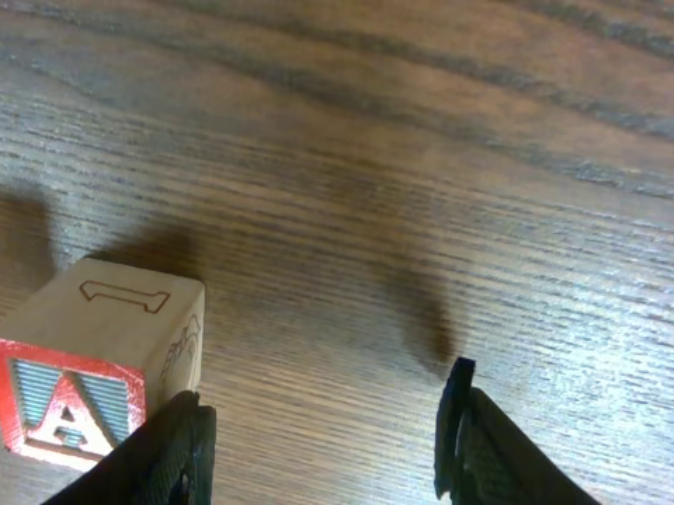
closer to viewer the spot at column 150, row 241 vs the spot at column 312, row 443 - The spot at column 150, row 241.
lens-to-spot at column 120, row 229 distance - 4 in.
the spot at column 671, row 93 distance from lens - 3 in.
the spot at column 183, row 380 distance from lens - 4 in.
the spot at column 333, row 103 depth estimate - 3 in.
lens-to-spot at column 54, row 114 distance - 3 in.
